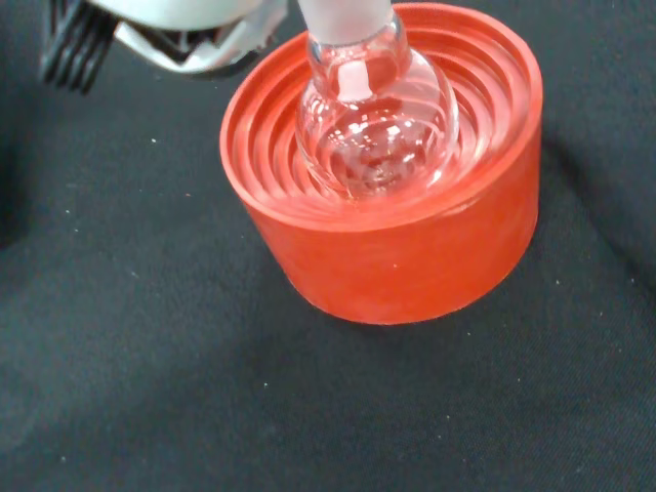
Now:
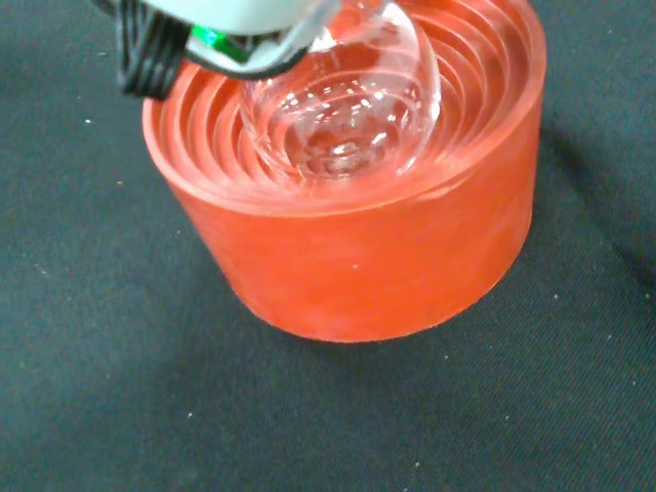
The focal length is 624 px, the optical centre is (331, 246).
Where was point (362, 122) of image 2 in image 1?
[394, 145]
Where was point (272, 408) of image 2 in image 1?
[330, 378]
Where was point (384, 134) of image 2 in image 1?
[413, 155]
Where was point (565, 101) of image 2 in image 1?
[565, 114]
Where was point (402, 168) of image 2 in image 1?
[429, 182]
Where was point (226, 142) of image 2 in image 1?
[283, 163]
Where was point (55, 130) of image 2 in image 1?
[126, 150]
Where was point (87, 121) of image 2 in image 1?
[153, 140]
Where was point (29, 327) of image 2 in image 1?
[126, 319]
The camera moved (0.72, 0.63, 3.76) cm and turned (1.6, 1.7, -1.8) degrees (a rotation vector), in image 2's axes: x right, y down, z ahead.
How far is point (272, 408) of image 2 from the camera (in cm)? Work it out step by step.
In image 1: (330, 378)
Lens distortion: small
With the camera's turn undone = (330, 378) rotated by (-1.6, -1.7, 1.8) degrees = (307, 396)
Disparity in x = 307 - 272 = 35 px
Pixels from centre = 307 - 331 = -24 px
Depth = (focal length * move right - pixels from centre * move ahead) / disparity = (624 * 0.72 - (-24) * 3.76) / 35 = (449.28 - (-90.24)) / 35 = 539.52 / 35 = 15.4 cm
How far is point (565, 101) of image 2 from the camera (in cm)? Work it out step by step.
In image 1: (565, 114)
Lens distortion: small
With the camera's turn undone = (565, 114) rotated by (-1.6, -1.7, 1.8) degrees = (547, 140)
Disparity in y = 140 - 101 = 39 px
Pixels from centre = 140 - 246 = -106 px
Depth = (focal length * move down - pixels from centre * move ahead) / disparity = (624 * 0.63 - (-106) * 3.76) / 39 = (393.12 - (-398.56)) / 39 = 791.68 / 39 = 20.3 cm
